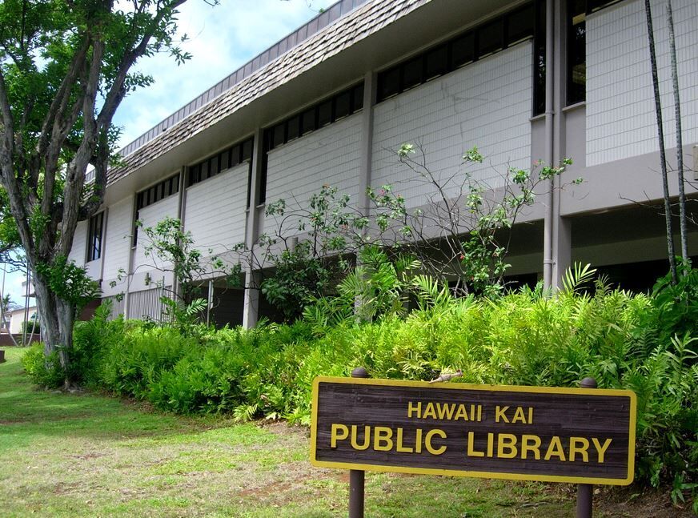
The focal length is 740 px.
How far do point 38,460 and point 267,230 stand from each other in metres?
10.7

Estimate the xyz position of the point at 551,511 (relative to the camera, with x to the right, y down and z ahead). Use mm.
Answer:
(1430, 1790, 5254)

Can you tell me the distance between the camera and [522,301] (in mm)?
7688

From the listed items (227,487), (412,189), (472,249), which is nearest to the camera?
(227,487)

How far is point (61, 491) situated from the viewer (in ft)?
20.2

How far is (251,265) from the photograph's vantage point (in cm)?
1642

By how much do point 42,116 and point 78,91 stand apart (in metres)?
2.82

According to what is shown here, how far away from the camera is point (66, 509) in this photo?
553 centimetres

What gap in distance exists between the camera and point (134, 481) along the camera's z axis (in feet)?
21.1

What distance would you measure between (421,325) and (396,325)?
0.71 metres

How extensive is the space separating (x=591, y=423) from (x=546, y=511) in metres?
2.04

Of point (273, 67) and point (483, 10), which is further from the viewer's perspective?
point (273, 67)

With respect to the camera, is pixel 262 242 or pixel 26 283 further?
pixel 26 283

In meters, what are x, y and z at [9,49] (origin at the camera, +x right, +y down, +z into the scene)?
(-7.24, -4.47, 15.83)

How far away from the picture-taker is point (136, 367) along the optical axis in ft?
44.2

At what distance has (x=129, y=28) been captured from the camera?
14188 millimetres

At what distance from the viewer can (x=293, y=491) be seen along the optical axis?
19.8 ft

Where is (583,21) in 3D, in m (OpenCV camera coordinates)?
(3.36, -3.41, 10.66)

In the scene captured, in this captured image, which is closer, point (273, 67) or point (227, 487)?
point (227, 487)

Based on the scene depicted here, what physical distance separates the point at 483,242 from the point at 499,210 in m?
0.50

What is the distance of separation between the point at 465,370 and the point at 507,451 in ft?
10.2

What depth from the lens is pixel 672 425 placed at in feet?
17.1

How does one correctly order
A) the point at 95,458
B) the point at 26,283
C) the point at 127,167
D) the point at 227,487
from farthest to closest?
the point at 26,283 > the point at 127,167 > the point at 95,458 > the point at 227,487
